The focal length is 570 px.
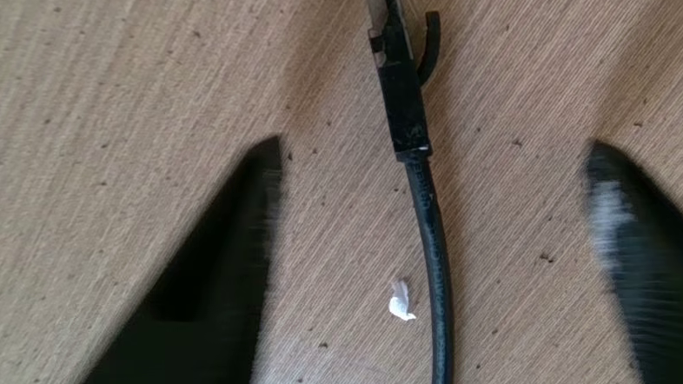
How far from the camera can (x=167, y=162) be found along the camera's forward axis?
0.454ft

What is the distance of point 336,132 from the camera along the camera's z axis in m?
0.132

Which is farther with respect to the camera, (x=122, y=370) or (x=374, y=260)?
(x=374, y=260)

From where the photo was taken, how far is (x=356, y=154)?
13.2cm

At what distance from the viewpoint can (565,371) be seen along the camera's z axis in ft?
0.471

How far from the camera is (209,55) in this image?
0.427 ft

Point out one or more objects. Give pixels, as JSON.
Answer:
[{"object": "ethernet cable", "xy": [432, 234]}]

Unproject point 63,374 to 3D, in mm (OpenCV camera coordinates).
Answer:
(-75, 49, 158)

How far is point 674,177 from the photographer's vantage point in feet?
0.411

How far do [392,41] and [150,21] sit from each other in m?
0.056

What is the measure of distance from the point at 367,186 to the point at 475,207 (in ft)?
0.087

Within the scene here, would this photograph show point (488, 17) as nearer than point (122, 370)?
No

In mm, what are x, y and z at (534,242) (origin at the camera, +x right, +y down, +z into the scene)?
(47, 12, 134)

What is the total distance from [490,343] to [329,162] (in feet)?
0.205

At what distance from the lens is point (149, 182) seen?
140mm

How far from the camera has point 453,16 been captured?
12.2cm

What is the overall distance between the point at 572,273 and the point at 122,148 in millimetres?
113

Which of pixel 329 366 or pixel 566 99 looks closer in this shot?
pixel 566 99
